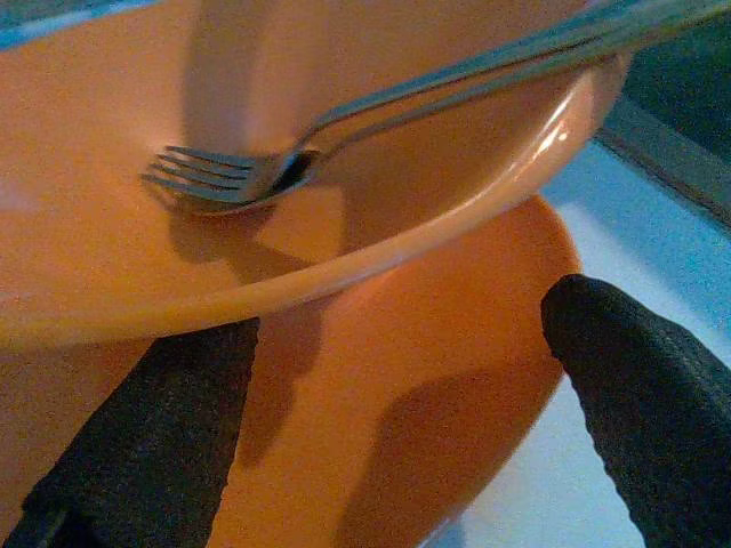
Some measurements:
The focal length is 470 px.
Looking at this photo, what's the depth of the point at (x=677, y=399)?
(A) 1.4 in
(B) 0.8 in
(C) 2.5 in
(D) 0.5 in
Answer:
(C) 2.5 in
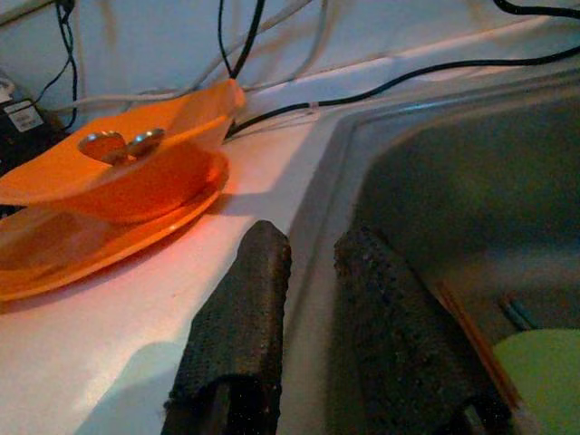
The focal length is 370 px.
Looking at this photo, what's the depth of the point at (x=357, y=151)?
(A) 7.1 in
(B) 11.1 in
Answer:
(B) 11.1 in
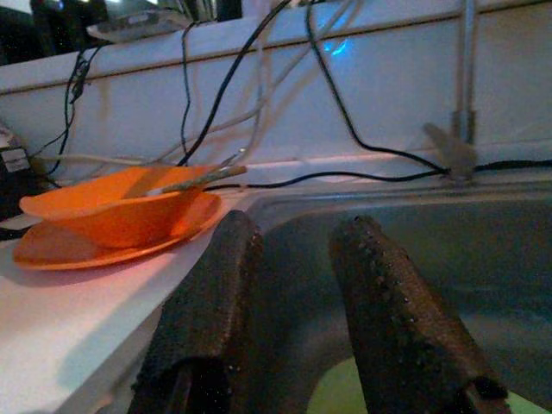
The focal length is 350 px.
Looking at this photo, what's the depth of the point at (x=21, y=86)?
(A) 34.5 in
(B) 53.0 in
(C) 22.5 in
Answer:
(C) 22.5 in
